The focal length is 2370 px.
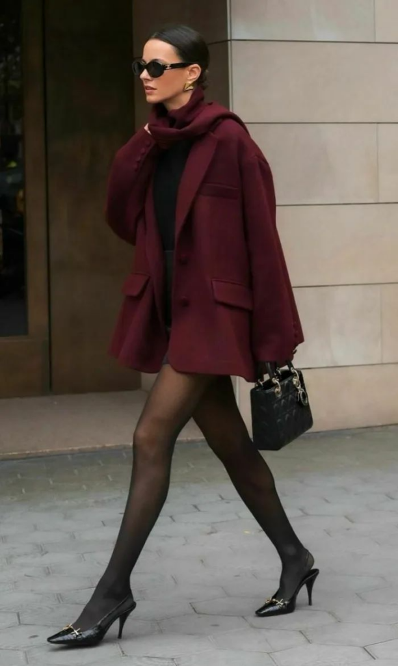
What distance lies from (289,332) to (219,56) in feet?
23.2

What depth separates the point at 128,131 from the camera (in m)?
17.7

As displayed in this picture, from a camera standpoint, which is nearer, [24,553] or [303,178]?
[24,553]

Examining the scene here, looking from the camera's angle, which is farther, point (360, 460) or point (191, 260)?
point (360, 460)

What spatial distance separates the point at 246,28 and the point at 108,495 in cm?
372

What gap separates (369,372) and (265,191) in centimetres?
766

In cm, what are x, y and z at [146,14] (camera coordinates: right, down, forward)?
(-37, -227, 1696)

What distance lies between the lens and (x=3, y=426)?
52.0ft

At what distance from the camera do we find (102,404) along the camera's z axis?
17.2 m

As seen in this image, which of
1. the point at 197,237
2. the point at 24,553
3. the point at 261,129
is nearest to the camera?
the point at 197,237

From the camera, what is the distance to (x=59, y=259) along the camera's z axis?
58.0 feet

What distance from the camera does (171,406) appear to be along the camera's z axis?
26.1 ft

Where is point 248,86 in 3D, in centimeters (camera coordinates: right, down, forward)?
(31, -154, 1482)

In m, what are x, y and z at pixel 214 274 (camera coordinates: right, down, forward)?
(0.05, -0.20, 7.97)

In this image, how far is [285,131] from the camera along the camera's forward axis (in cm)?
1506

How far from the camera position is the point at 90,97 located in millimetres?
17502

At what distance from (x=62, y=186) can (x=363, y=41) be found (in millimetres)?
3197

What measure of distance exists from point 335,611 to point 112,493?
13.2 feet

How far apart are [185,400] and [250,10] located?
23.6 ft

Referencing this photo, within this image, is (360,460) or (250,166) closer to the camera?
(250,166)

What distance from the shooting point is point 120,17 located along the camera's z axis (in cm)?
1756

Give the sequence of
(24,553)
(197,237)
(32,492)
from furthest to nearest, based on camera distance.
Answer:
(32,492)
(24,553)
(197,237)

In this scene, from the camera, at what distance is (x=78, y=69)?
57.3 feet
